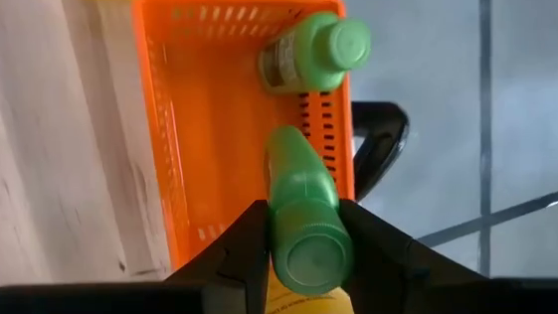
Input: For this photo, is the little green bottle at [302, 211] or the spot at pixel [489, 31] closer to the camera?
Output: the little green bottle at [302, 211]
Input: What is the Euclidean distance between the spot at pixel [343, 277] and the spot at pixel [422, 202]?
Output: 141.7 centimeters
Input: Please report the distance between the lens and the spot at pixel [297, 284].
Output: 8.6 centimeters
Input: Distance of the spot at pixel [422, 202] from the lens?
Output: 136.4 centimeters
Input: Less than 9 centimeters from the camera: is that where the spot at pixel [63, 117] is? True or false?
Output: false
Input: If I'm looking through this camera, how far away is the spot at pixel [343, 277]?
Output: 8.6 centimeters
